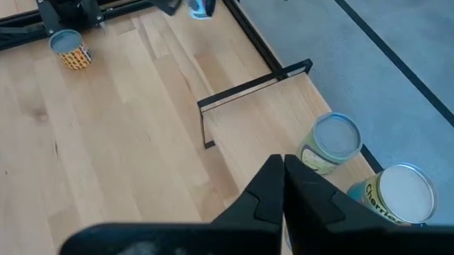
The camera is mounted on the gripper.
I'm wondering whether the small cylindrical can at (68, 45) is less wide than 4 inches.
Options: Yes | No

Yes

